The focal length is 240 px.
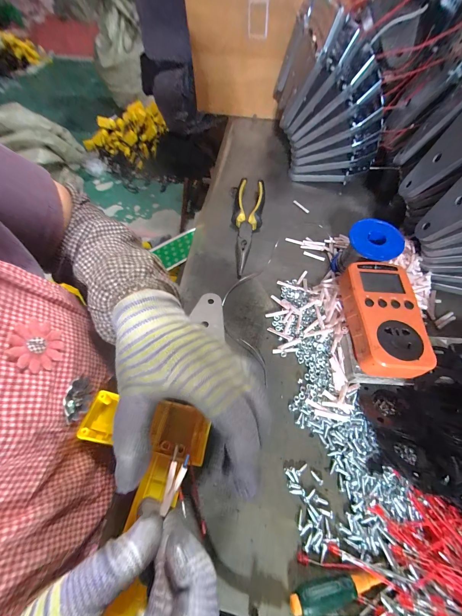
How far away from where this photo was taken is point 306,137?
38.6 cm

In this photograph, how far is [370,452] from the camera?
9.04 inches

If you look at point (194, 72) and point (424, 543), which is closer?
point (424, 543)

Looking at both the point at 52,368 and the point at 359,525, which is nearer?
the point at 52,368

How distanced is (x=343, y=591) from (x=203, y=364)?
210 millimetres

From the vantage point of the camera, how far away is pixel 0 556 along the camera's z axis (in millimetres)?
157

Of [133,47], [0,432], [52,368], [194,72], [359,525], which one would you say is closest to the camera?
[0,432]

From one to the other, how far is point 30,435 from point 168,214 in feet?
5.477

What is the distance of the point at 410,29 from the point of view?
0.927 ft

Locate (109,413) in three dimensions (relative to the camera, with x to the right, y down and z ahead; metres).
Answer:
(-0.123, 0.107, 0.244)

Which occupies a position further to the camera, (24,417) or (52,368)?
(52,368)

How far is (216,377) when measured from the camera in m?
0.153

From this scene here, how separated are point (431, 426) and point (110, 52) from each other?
112.35 inches

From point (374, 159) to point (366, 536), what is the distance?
1.626ft

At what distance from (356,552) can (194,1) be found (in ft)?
2.567

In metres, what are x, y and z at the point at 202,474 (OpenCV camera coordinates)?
(-0.027, 0.158, 0.230)

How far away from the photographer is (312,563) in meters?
0.200

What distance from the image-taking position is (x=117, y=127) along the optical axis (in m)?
1.813

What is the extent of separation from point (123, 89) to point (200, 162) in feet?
5.346

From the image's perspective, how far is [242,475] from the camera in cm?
14.3

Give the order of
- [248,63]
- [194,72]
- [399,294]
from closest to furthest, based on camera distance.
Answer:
[399,294] → [248,63] → [194,72]

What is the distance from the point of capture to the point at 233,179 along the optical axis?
1.482ft

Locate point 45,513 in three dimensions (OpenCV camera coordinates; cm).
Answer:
(-13.4, 14.8, 17.5)
